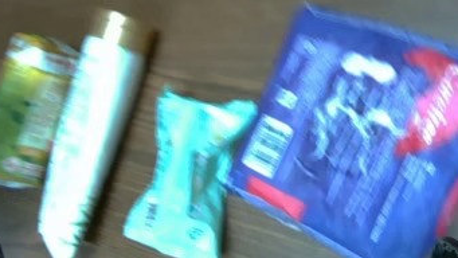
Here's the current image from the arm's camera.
- If the white tube is ranked as less distant from the camera than the purple pack, is that ranking correct or wrong? Answer in JSON.
- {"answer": "wrong"}
- If a crop box centered on the green packet seen at <173, 222> were slid until it was centered on the purple pack, would it slide left or right? Answer in JSON.
- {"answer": "right"}
- To centre the white tube in a zoomed-in view, which direction should the image itself be dragged, left or right? Answer in JSON.
- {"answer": "right"}
- If the camera image were flipped horizontally, on which side of the white tube would the purple pack appear, right or left? Answer in JSON.
- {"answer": "left"}
